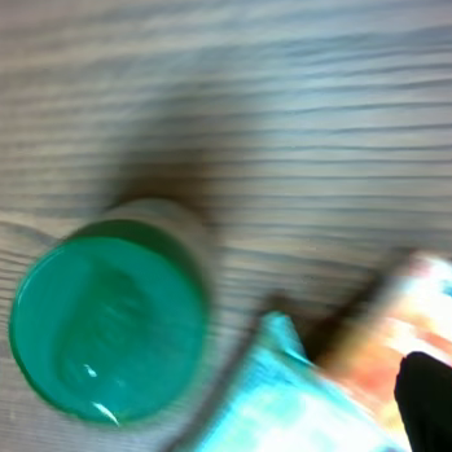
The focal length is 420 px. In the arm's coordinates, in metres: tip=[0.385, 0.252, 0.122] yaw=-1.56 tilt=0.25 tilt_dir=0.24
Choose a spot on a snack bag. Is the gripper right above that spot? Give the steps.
Snack bag: pixel (433, 316)
Where the gripper would land: (205, 308)
Error right in the picture ≈ 0.095 m
Error up in the picture ≈ -0.020 m
Picture right, in the arm's axes = (cos(yaw), sin(yaw)) = (cos(-1.56), sin(-1.56)) = (0.011, -1.000)
Picture up, in the arm's axes = (-sin(yaw), cos(yaw)) = (1.000, 0.011)
Move = error right × picture right + error up × picture up = 0.095 × (0.011, -1.000) + (-0.020) × (1.000, 0.011) = (-0.019, -0.095) m
New position = tip + move = (0.385, 0.252) + (-0.019, -0.095) = (0.366, 0.157) m
Length of the move = √((-0.019)² + (-0.095)²) = 0.097 m
Lined up (within 0.02 m)? 0.097 ≥ 0.02, so no
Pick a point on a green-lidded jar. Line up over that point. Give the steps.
Green-lidded jar: pixel (108, 321)
Where the gripper would land: (205, 308)
Error right in the picture ≈ -0.031 m
Error up in the picture ≈ -0.006 m
Picture right, in the arm's axes = (cos(yaw), sin(yaw)) = (cos(-1.56), sin(-1.56)) = (0.011, -1.000)
Picture up, in the arm's axes = (-sin(yaw), cos(yaw)) = (1.000, 0.011)
Move = error right × picture right + error up × picture up = -0.031 × (0.011, -1.000) + (-0.006) × (1.000, 0.011) = (-0.006, 0.031) m
New position = tip + move = (0.385, 0.252) + (-0.006, 0.031) = (0.379, 0.283) m
Length of the move = √((-0.006)² + 0.031²) = 0.032 m
Lined up to begin with (within 0.02 m)? 0.032 ≥ 0.02, so no
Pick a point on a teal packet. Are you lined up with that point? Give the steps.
Teal packet: pixel (286, 412)
Where the gripper would land: (205, 308)
Error right in the picture ≈ 0.036 m
Error up in the picture ≈ -0.072 m
Picture right, in the arm's axes = (cos(yaw), sin(yaw)) = (cos(-1.56), sin(-1.56)) = (0.011, -1.000)
Picture up, in the arm's axes = (-sin(yaw), cos(yaw)) = (1.000, 0.011)
Move = error right × picture right + error up × picture up = 0.036 × (0.011, -1.000) + (-0.072) × (1.000, 0.011) = (-0.072, -0.037) m
New position = tip + move = (0.385, 0.252) + (-0.072, -0.037) = (0.313, 0.215) m
Length of the move = √((-0.072)² + (-0.037)²) = 0.081 m
Lined up (within 0.02 m)? 0.081 ≥ 0.02, so no
